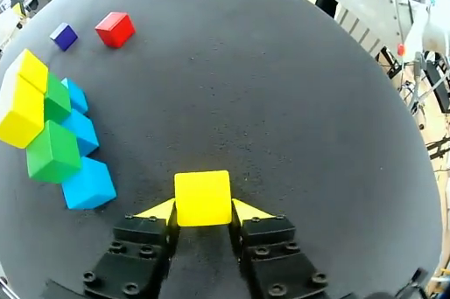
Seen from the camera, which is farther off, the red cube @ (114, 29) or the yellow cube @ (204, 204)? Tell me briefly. The more distant is the red cube.
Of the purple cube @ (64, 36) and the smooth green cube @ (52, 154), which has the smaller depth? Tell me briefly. Looks like the smooth green cube.
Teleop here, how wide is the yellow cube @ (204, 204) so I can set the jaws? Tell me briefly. Close to 30 mm.
